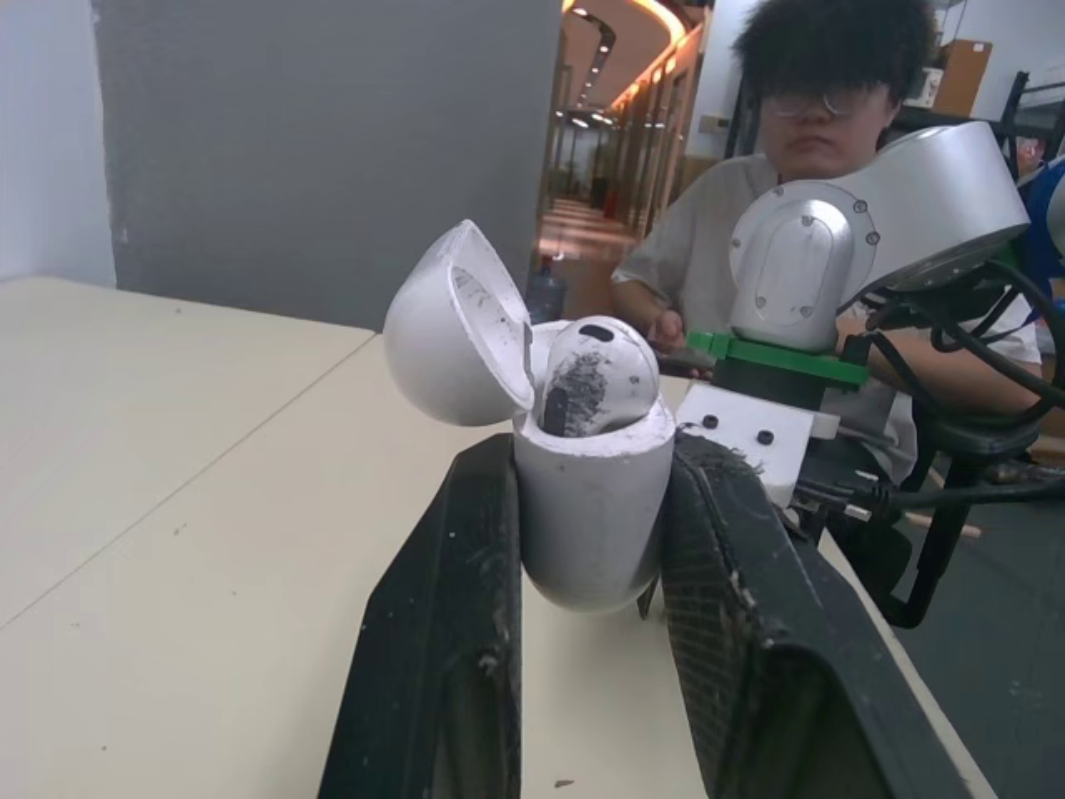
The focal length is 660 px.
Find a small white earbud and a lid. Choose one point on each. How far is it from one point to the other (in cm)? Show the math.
Small white earbud: at (601, 387), depth ≈ 7.8 cm
Lid: at (456, 323), depth ≈ 7.5 cm
Difference in the image plane ≈ 1.8 cm
Depth difference = 7.8 - 7.5 = 0.3 cm
Total distance = sqrt(difference in the image plane^2 + depth difference^2) = sqrt(1.8^2 + 0.3^2) = 1.8 cm
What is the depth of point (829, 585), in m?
0.063
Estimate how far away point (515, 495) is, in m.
0.074
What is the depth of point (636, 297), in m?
0.953
